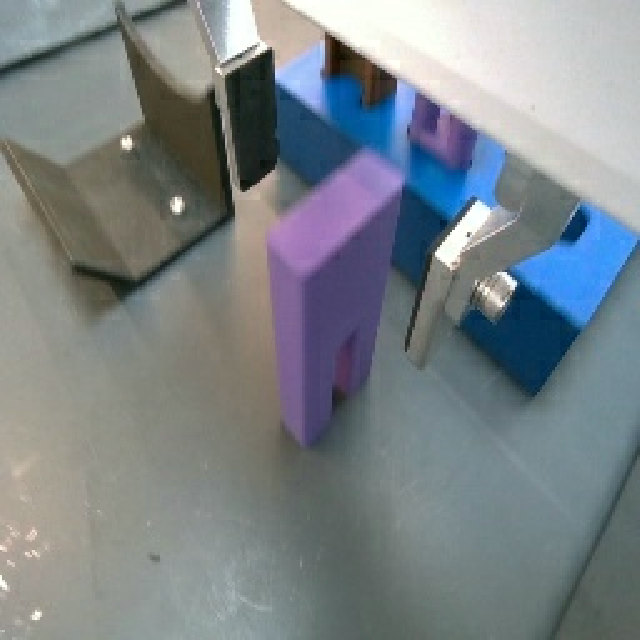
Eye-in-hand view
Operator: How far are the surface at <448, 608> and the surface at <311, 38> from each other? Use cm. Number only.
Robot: 40.1
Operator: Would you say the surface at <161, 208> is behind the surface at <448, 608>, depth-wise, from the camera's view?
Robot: Yep.
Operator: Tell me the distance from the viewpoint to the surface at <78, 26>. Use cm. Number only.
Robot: 39.5
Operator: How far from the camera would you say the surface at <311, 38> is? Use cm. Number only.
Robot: 40.8
